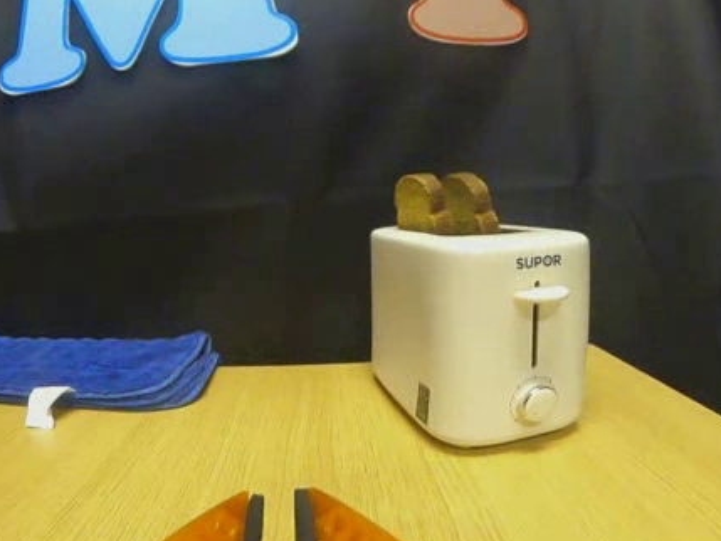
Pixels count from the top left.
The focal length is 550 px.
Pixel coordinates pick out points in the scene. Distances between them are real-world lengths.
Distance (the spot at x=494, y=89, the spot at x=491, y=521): 49.5 cm
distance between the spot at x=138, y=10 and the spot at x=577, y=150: 53.1 cm
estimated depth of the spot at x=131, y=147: 51.9 cm
